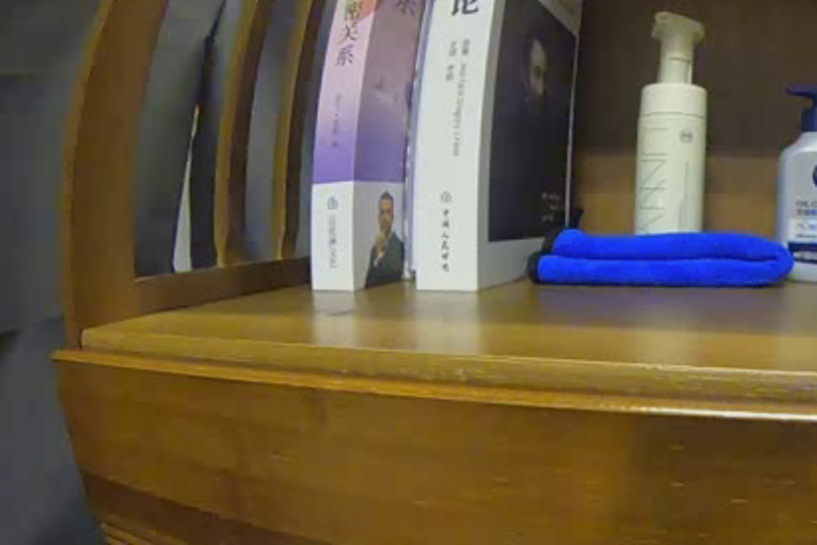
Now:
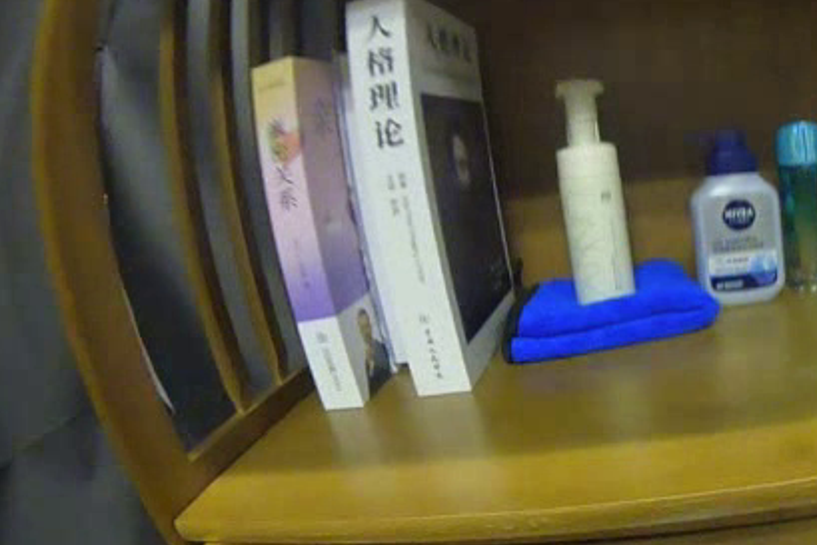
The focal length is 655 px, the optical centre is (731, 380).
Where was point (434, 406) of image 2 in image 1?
[430, 301]
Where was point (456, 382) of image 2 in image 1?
[463, 279]
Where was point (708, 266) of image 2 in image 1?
[788, 228]
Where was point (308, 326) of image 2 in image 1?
[322, 189]
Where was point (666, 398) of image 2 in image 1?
[696, 316]
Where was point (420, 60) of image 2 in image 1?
out of view
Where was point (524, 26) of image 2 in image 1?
out of view
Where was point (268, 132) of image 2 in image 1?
out of view
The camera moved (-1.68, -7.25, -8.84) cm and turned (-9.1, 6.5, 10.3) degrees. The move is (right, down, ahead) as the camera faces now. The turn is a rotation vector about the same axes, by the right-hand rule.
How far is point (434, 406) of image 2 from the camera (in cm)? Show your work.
Match in image 1: (430, 301)
Lens distortion: too large to triangulate
Estimated depth ~ 34.2 cm
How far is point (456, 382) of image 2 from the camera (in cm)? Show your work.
Match in image 1: (463, 279)
Lens distortion: too large to triangulate
Estimated depth ~ 35.7 cm
